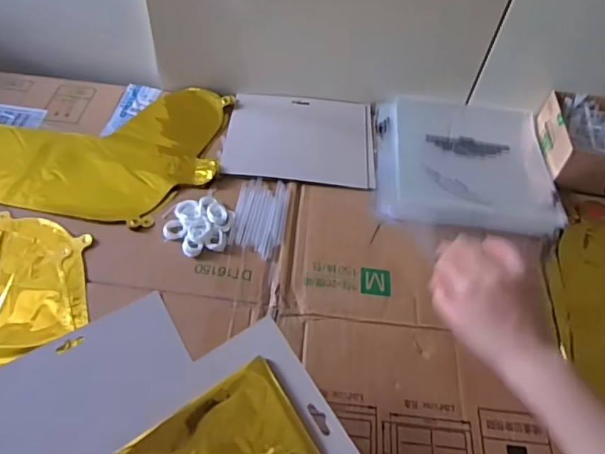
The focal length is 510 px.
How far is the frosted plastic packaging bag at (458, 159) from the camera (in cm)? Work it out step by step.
Opposite edges: (374, 170), (556, 187)
Physical size ≈ 24.6 cm
Size in the image = √((556 − 374)² + (187 − 170)²) = 183 px
Distance from the camera = focal length × physical size / size in the image = 510 × 24.6 / 183 = 68.6 cm
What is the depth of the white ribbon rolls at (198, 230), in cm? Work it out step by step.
Opposite edges: (163, 226), (232, 226)
Physical size ≈ 8.1 cm
Size in the image = 232 − 163 = 69 px
Distance from the camera = focal length × physical size / size in the image = 510 × 8.1 / 69 = 59.9 cm
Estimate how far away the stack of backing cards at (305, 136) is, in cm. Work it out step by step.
Opposite edges: (223, 139), (372, 155)
Physical size ≈ 20.9 cm
Size in the image = √((372 − 223)² + (155 − 139)²) = 150 px
Distance from the camera = focal length × physical size / size in the image = 510 × 20.9 / 150 = 71.1 cm
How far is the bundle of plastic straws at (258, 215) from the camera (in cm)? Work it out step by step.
Opposite edges: (278, 181), (263, 259)
Physical size ≈ 9.6 cm
Size in the image = √((278 − 263)² + (259 − 181)²) = 79 px
Distance from the camera = focal length × physical size / size in the image = 510 × 9.6 / 79 = 62.0 cm
